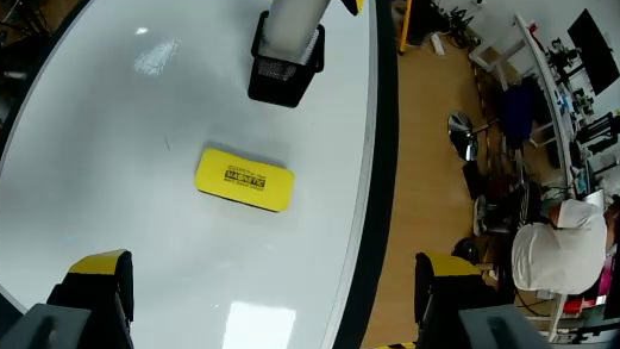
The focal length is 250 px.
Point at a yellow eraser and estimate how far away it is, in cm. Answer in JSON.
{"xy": [229, 176], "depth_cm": 27.5}
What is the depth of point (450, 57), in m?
1.70
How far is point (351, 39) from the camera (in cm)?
41.2
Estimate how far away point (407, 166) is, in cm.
127.8
